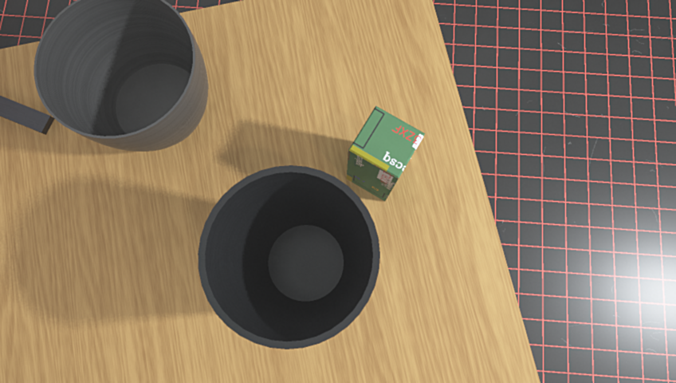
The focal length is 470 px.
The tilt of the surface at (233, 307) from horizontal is 84°.
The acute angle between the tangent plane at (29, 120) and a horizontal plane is 0°.
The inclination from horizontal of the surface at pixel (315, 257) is 0°.
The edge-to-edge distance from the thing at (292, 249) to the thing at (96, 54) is 7 cm.
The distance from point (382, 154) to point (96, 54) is 19 cm.
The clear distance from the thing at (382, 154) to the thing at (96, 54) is 9 cm.
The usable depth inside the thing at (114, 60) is 6 cm.
